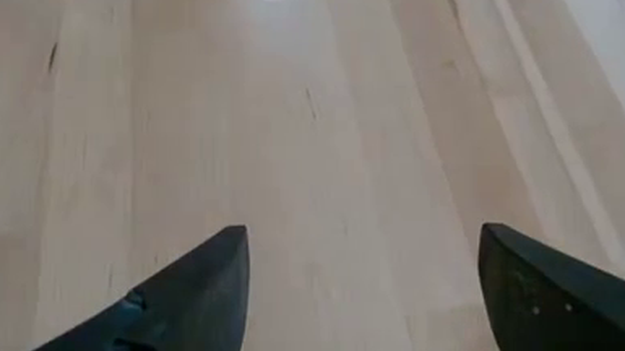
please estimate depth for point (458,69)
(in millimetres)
370 mm
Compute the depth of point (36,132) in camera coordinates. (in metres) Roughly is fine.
0.32 m
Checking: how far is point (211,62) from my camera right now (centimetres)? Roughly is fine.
35 cm
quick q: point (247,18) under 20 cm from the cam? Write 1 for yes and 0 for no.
0
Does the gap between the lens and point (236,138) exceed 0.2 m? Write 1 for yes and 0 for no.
1
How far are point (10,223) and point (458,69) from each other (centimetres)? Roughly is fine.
30 cm
